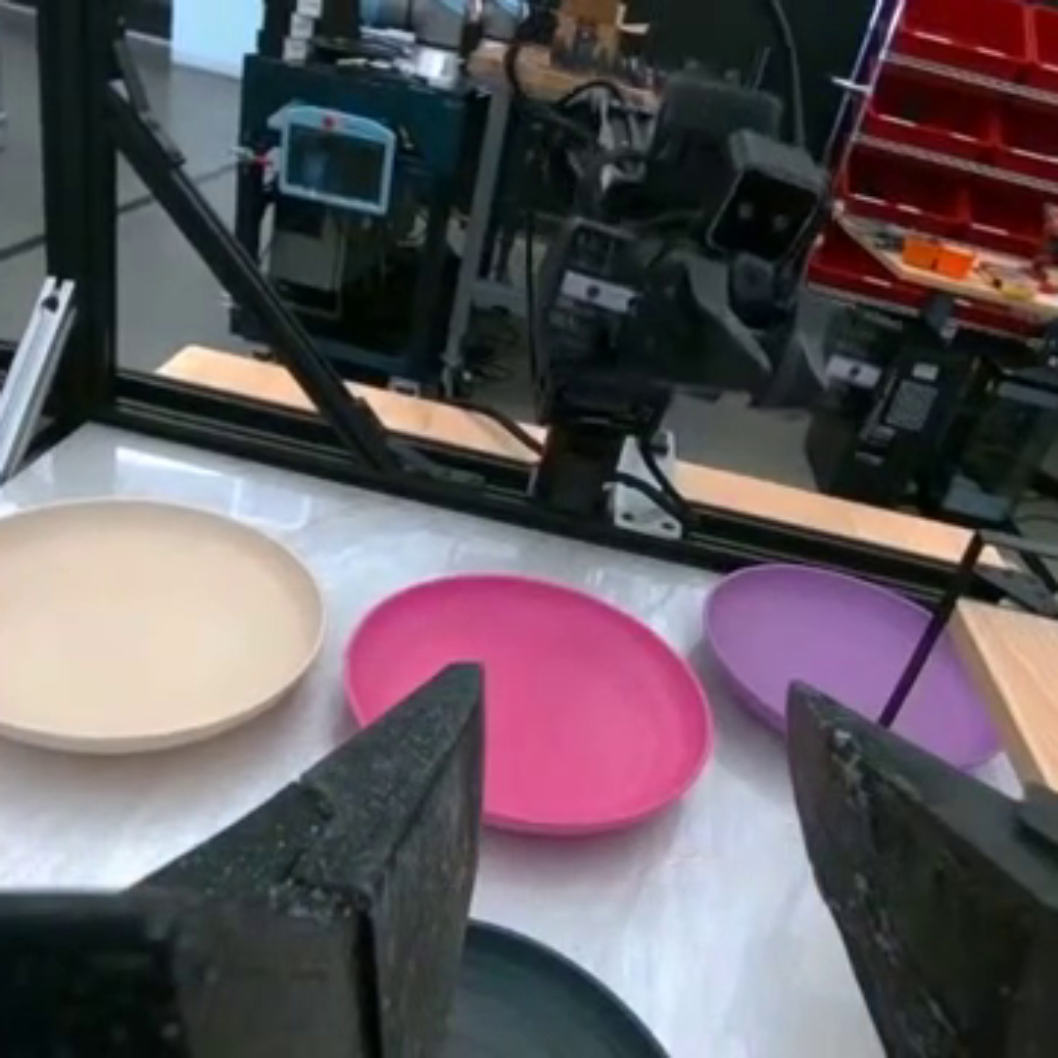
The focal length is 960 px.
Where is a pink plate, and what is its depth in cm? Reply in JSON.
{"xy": [595, 692], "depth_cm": 52.1}
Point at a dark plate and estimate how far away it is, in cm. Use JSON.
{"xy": [536, 1009], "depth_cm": 34.3}
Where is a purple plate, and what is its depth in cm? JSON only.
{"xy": [803, 627], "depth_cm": 62.3}
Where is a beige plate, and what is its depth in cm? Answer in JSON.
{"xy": [110, 621], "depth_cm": 49.0}
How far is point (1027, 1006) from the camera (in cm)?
6.1
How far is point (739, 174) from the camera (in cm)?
43.8
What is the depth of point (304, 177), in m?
2.322
